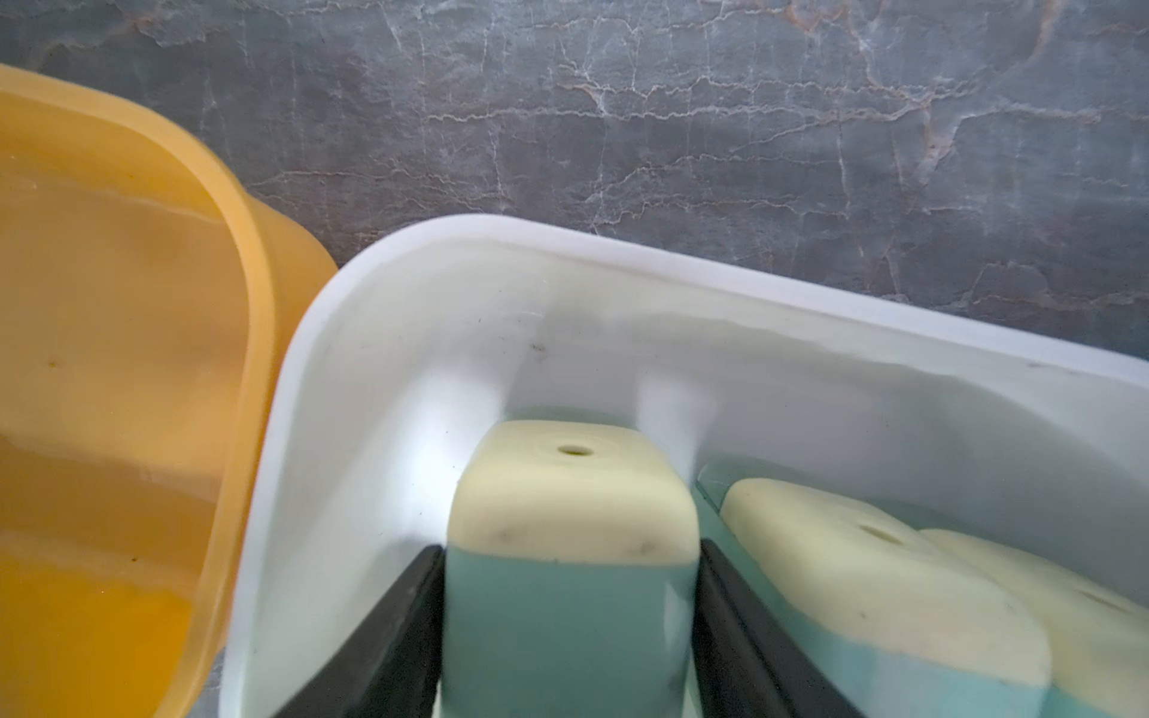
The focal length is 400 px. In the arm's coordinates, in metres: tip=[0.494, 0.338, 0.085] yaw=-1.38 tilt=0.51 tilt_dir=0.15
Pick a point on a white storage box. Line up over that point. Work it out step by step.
White storage box: pixel (485, 320)
Where the gripper would land: (568, 576)
Error right in the image ≈ -0.033 m
Error up in the image ≈ 0.063 m
Image right, in the arm's axes = (cos(yaw), sin(yaw)) = (cos(-1.38), sin(-1.38)) = (0.190, -0.982)
Image up, in the arm's axes = (-sin(yaw), cos(yaw)) = (0.982, 0.190)
Move = error right · image right + error up · image up = -0.033 · (0.190, -0.982) + 0.063 · (0.982, 0.190) = (0.056, 0.044) m
New position = tip + move = (0.494, 0.338) + (0.056, 0.044) = (0.550, 0.382) m
Length of the move = √(0.056² + 0.044²) = 0.071 m
Lined up before moving (within 0.02 m)? 0.071 ≥ 0.02, so no
